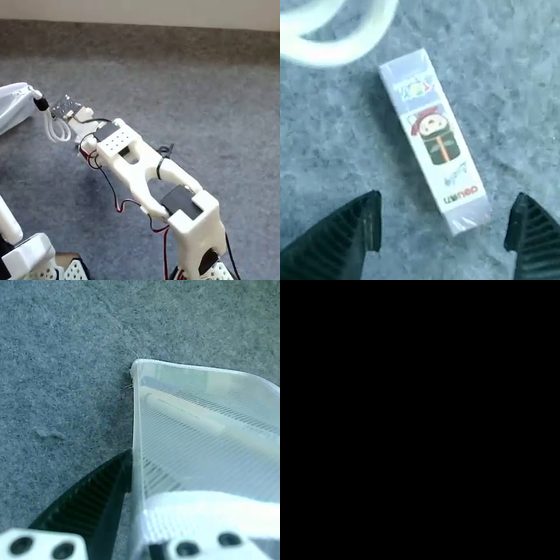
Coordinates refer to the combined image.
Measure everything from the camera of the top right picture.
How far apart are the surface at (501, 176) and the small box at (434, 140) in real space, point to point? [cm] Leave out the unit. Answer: 3.5
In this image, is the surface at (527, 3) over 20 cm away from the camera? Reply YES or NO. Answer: NO
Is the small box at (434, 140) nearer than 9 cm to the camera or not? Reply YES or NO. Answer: NO
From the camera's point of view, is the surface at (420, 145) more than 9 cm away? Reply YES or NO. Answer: YES
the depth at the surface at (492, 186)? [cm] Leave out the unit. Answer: 13.8
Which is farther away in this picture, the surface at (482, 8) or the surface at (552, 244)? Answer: surface at (482, 8)
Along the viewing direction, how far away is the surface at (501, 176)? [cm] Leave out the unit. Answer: 13.8
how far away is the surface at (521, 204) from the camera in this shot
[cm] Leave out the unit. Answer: 11.7
